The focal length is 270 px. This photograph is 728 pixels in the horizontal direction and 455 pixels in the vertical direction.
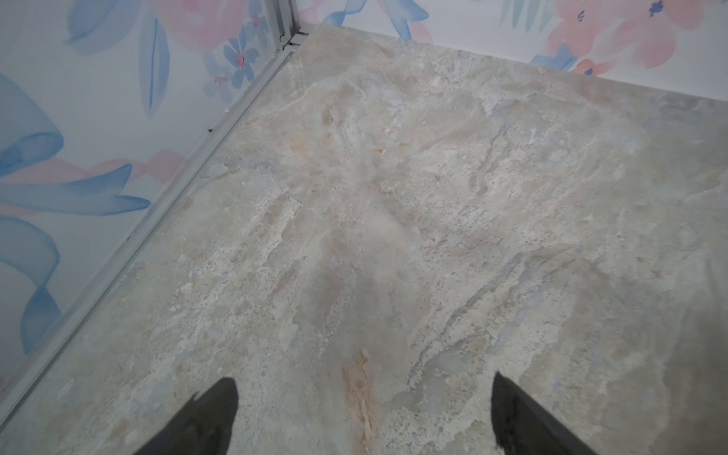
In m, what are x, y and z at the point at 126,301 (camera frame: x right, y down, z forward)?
(-0.180, 0.052, 0.203)

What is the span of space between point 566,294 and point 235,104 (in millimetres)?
418

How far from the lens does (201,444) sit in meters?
0.073

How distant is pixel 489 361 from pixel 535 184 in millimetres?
160

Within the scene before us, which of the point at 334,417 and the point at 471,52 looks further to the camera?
the point at 471,52

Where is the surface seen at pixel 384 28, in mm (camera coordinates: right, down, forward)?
(30, -264, 390)

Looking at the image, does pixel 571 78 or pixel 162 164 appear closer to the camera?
pixel 162 164

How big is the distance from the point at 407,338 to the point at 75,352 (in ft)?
0.763

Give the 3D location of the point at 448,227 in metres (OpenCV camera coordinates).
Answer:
(0.072, 0.000, 0.228)

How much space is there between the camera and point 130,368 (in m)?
0.180

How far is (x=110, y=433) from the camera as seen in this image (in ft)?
0.536

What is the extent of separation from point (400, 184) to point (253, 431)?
20.6 centimetres

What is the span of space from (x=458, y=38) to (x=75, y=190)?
0.450 m

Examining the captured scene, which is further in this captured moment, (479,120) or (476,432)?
(479,120)

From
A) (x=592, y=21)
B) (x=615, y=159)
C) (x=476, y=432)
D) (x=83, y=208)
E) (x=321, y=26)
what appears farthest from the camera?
(x=321, y=26)

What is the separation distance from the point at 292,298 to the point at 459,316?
4.87 inches

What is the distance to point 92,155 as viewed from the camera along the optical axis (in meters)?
0.232

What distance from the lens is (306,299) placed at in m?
0.201

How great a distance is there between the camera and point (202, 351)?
0.185 meters

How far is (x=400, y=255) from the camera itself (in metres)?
0.216

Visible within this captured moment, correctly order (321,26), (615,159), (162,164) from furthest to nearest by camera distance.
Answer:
(321,26) > (162,164) > (615,159)

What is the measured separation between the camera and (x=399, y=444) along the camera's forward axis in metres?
0.158

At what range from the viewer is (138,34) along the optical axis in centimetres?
24.3
